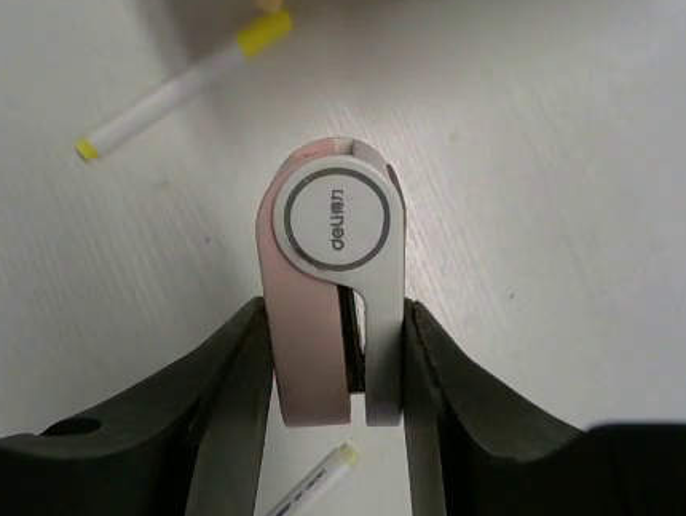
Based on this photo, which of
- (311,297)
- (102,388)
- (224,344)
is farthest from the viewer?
(102,388)

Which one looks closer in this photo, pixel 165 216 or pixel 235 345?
pixel 235 345

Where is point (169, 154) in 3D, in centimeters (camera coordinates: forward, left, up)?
(31.2, 8.6, 5.2)

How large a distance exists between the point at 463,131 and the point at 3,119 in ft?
0.75

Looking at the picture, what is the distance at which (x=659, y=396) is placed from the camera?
338 mm

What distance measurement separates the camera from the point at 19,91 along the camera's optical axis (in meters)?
0.30

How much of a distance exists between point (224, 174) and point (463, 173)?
0.12 metres

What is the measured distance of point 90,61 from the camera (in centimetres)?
31.0

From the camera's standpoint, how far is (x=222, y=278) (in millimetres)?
313

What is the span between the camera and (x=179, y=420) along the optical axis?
80 mm

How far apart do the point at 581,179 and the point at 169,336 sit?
0.760 ft

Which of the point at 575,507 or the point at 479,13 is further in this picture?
the point at 479,13

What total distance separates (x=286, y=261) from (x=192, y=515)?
0.06 m

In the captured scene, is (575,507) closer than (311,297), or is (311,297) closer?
(575,507)

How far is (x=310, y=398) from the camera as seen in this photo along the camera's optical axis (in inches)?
5.69

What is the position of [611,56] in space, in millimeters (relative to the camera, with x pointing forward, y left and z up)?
(341, -151, 113)

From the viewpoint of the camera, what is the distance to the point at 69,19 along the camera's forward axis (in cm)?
30.9

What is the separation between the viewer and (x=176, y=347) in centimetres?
31.0

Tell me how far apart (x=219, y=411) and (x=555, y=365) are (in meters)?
0.28

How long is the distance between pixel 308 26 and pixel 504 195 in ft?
0.45

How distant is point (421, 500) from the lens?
0.10 m

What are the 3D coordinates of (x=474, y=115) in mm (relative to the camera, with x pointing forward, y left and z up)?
(331, -71, 76)

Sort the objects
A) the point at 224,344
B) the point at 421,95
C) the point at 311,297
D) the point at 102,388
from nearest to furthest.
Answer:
the point at 224,344 < the point at 311,297 < the point at 102,388 < the point at 421,95
